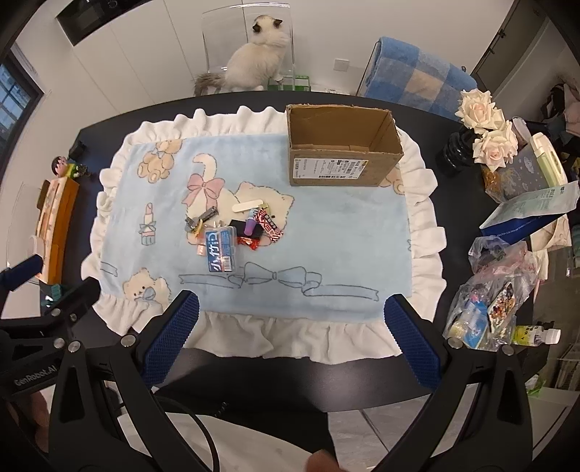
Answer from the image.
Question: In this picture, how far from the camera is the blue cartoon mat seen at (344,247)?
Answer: 424 mm

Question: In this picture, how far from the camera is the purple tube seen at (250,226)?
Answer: 407 mm

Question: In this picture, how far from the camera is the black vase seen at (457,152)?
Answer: 401 mm

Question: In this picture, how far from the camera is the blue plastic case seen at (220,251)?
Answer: 383 mm

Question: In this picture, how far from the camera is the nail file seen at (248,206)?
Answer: 438 mm

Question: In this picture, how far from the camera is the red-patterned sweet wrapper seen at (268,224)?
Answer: 416 mm

